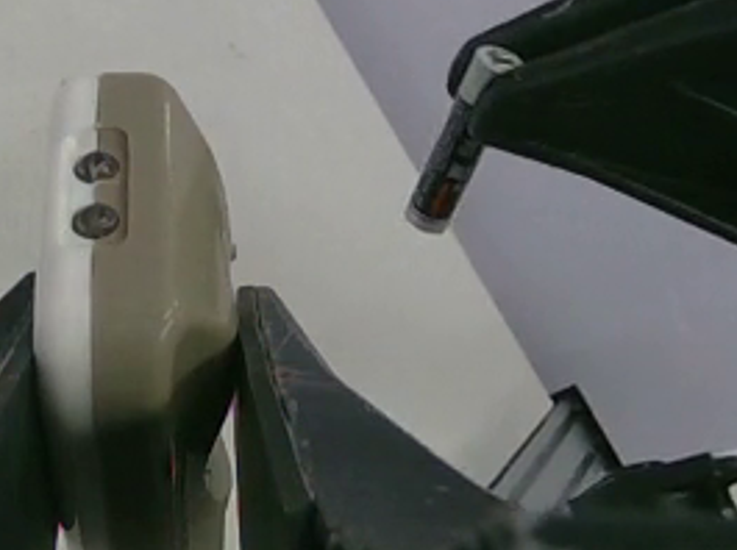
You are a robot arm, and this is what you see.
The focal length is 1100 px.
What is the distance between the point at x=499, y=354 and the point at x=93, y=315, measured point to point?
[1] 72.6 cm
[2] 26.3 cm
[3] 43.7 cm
[1] 72.6 cm
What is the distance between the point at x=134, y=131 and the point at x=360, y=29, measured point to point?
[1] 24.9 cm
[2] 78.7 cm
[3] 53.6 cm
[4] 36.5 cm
[2] 78.7 cm
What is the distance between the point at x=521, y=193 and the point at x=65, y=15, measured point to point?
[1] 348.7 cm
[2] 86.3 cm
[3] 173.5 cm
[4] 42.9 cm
[4] 42.9 cm
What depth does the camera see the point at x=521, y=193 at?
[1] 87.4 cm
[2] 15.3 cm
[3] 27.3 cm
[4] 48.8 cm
[1] 87.4 cm
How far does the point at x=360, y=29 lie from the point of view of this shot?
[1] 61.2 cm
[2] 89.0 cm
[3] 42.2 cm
[2] 89.0 cm
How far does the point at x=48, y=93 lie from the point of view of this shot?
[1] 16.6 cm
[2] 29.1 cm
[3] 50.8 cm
[3] 50.8 cm
